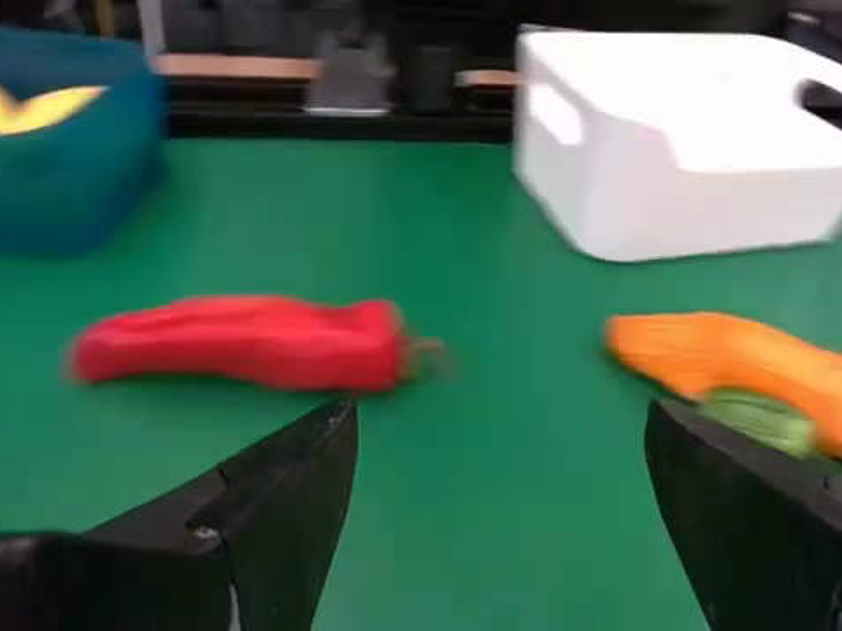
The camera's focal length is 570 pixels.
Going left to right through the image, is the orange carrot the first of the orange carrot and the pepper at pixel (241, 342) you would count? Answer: no
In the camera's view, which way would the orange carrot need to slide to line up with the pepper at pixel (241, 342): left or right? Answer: left
